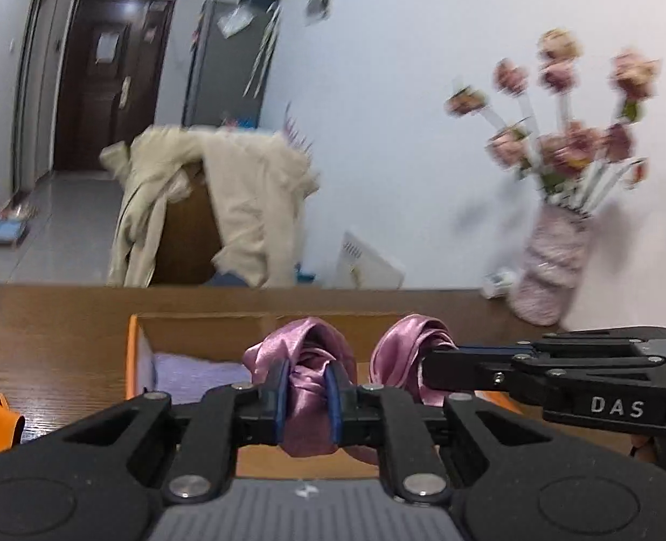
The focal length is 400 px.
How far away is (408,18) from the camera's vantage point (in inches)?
48.96

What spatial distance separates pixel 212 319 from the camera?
15.51 inches

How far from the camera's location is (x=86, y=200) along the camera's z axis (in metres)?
3.076

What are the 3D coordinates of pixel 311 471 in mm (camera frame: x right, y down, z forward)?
(-17, 173, 316)

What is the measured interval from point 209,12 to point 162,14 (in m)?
1.787

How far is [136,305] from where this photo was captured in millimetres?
499

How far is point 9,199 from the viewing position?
2.421 meters

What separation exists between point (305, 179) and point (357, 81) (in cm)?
75.2

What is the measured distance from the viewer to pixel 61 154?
360.1 centimetres

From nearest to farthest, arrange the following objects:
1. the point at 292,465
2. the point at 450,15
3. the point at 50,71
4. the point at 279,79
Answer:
the point at 292,465 → the point at 450,15 → the point at 279,79 → the point at 50,71

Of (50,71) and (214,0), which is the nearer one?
(214,0)

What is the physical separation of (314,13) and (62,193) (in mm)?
2810

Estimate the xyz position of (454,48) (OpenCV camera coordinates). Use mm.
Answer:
(381, -675, 1059)

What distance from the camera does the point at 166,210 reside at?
3.223ft

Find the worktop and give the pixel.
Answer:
[51,330]

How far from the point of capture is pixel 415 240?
1.265m

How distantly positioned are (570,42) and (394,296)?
1.864ft

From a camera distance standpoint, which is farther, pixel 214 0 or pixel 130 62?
pixel 130 62
